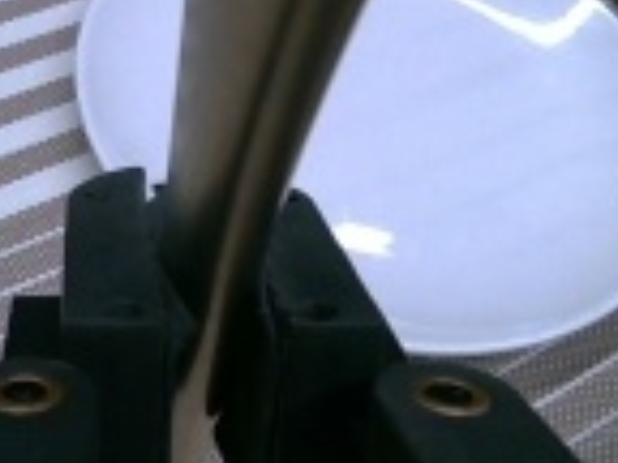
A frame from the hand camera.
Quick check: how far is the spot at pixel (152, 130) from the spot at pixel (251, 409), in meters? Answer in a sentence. The distance from the spot at pixel (152, 130) to the spot at pixel (251, 409) is 0.223m.
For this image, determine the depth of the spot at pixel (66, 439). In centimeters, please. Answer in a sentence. The spot at pixel (66, 439) appears at a camera distance of 6.4cm.
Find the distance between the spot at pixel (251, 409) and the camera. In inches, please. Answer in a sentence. The range from the camera to the spot at pixel (251, 409) is 3.4in.
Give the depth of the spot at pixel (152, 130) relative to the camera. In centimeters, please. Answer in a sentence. The distance between the lens and the spot at pixel (152, 130) is 30.0cm.
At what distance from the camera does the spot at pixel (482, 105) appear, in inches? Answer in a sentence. The distance from the camera to the spot at pixel (482, 105) is 13.5in.
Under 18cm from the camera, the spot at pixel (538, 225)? no
